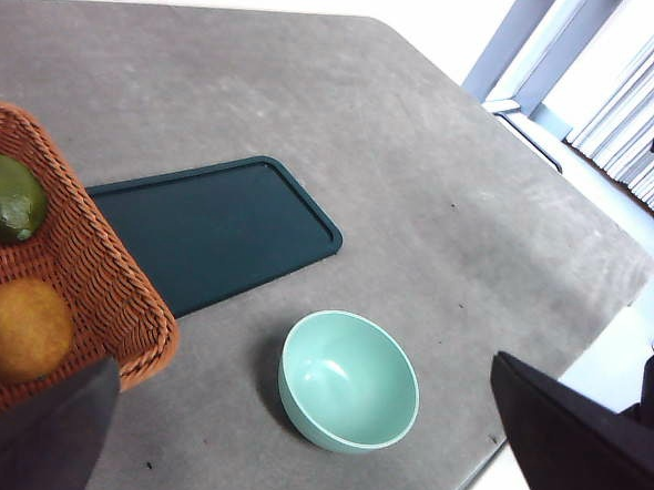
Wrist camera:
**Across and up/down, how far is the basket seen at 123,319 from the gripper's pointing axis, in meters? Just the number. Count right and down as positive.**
[-0.139, 0.112]

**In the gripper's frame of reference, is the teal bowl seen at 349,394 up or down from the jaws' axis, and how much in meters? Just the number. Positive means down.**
0.208

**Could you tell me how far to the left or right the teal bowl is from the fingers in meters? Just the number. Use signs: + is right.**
0.036

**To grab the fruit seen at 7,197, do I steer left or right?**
left

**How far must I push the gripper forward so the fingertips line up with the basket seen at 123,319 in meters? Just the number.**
0.229

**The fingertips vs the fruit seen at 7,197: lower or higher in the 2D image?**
lower

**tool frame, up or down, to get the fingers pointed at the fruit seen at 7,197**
down

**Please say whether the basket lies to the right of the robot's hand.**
no

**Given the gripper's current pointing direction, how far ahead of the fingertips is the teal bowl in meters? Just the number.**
0.269

